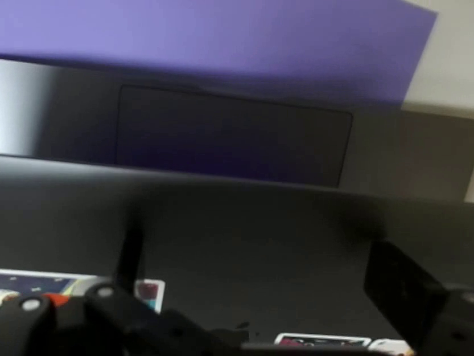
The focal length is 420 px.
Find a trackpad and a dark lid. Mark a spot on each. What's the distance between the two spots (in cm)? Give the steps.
Trackpad: pixel (232, 134), depth ≈ 24.5 cm
Dark lid: pixel (246, 227), depth ≈ 15.2 cm
Offset across the image ≈ 5.0 cm
Depth offset = 24.5 − 15.2 = 9.3 cm
Straight-line distance = √(offset across the image² + depth offset²) = √(5.0² + 9.3²) = 10.6 cm
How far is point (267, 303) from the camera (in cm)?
17.8
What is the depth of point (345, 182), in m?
0.260
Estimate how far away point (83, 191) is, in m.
0.140
